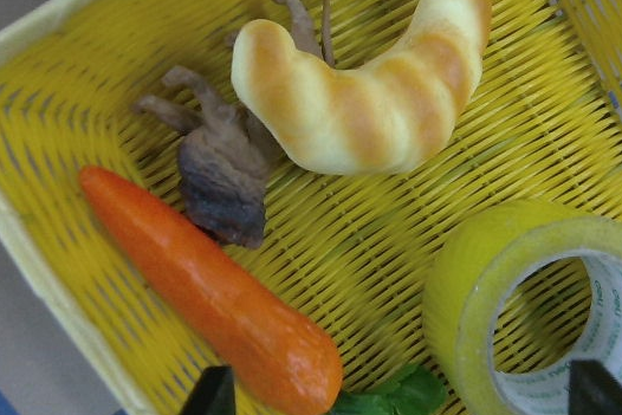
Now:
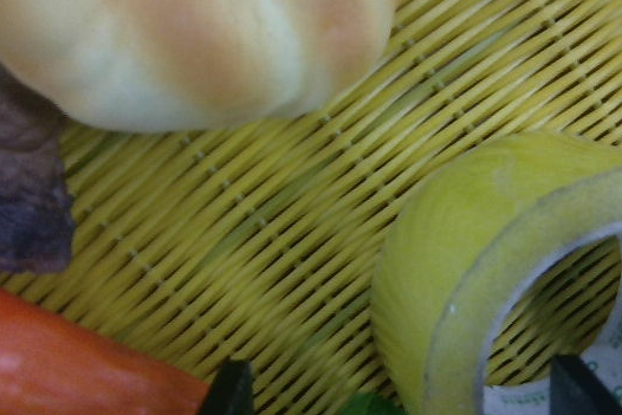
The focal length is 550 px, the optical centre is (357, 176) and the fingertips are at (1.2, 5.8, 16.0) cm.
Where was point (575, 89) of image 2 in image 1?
[561, 174]
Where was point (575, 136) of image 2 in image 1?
[560, 204]
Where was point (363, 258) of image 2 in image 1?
[420, 269]
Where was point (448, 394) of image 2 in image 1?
[471, 341]
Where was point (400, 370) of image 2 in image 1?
[441, 337]
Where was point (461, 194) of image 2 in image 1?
[484, 228]
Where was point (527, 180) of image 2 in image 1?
[524, 221]
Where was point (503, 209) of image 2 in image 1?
[508, 236]
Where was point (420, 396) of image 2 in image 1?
[454, 343]
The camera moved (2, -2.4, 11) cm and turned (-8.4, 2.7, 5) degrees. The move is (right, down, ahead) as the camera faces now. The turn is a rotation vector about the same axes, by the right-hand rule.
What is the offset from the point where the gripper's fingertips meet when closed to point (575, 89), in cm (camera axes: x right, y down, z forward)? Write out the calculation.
In image 1: (561, 174)
Lens distortion: small
Without the rotation = (561, 174) rotated by (8.4, -2.7, -5) degrees = (530, 77)
Parallax in x = 530 - 575 = -45 px
Pixels from centre = 530 - 357 = 173 px
Depth = (focal length * move right - pixels from centre * move ahead) / parallax = (550 * 2 - 173 * 11) / (-45) = (1100 - 1903) / (-45) = -803 / (-45) = 17.8 cm
Right of the camera = (x - centre x) * depth / focal length = (575 - 357) * 17.8 / 550 = 7.1 cm
Down from the camera = (y - centre y) * depth / focal length = (89 - 176) * 17.8 / 550 = -2.8 cm
From the fingertips = (right, down, depth) - fingertips = (7.1, -2.8, 17.8) - (1.2, 5.8, 16.0) = (5.9, -8.6, 1.8) cm
Between the fingers? no
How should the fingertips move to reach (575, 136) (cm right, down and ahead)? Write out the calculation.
In image 1: (560, 204)
Lens distortion: small
Without the rotation = (560, 204) rotated by (8.4, -2.7, -5) degrees = (530, 107)
Parallax in x = 530 - 575 = -45 px
Pixels from centre = 530 - 357 = 173 px
Depth = (focal length * move right - pixels from centre * move ahead) / parallax = (550 * 2 - 173 * 11) / (-45) = (1100 - 1903) / (-45) = -803 / (-45) = 17.8 cm
Right of the camera = (x - centre x) * depth / focal length = (575 - 357) * 17.8 / 550 = 7.1 cm
Down from the camera = (y - centre y) * depth / focal length = (136 - 176) * 17.8 / 550 = -1.3 cm
From the fingertips = (right, down, depth) - fingertips = (7.1, -1.3, 17.8) - (1.2, 5.8, 16.0) = (5.9, -7.1, 1.8) cm
Between the fingers? no
